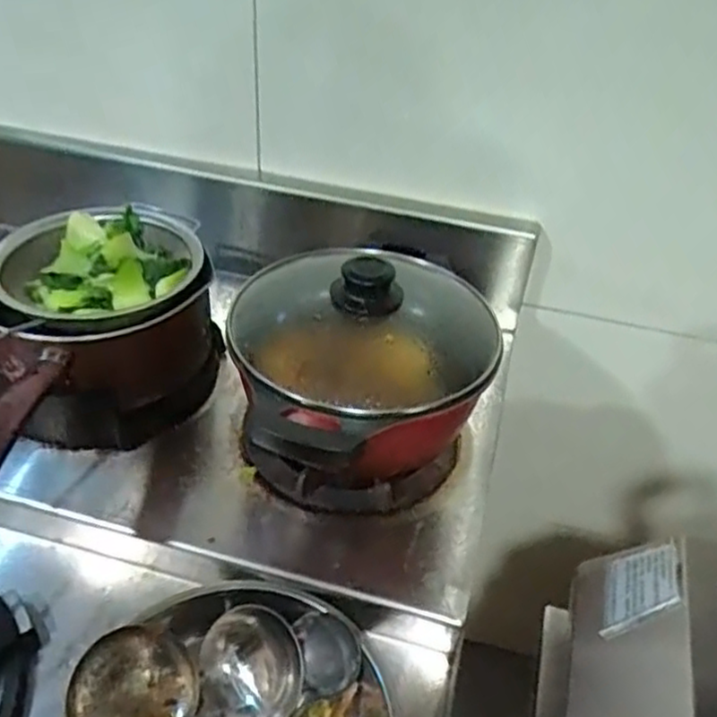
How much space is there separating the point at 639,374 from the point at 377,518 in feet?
1.416

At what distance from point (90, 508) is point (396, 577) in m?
0.285

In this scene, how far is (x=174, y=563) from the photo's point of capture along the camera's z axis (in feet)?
2.118

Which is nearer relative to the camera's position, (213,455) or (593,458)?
(213,455)

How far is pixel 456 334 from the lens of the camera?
0.736m

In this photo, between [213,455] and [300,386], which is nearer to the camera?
[300,386]

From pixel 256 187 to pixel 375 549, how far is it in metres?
0.474

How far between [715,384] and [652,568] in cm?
46.0

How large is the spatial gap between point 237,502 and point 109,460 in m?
0.134

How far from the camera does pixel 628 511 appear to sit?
1047 millimetres

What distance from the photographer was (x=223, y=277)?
0.961 metres

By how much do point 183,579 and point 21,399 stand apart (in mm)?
219

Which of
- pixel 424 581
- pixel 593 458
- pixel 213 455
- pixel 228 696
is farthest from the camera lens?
pixel 593 458

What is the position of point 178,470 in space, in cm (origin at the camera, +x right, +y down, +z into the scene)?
(-17.3, 10.8, 68.9)

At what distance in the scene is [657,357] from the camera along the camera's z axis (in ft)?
2.911

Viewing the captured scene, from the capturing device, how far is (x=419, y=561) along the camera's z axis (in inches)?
25.17

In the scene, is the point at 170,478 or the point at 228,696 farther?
the point at 170,478

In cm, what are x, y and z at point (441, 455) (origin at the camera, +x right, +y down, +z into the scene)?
(8.2, 9.6, 70.3)

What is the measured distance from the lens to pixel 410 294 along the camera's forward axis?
0.715 m

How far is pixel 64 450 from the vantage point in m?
0.703

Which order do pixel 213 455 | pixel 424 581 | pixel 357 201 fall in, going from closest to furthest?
pixel 424 581 < pixel 213 455 < pixel 357 201

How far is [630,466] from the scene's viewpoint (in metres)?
0.969

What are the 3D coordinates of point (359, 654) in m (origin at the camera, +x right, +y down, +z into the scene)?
(0.001, 0.242, 0.584)
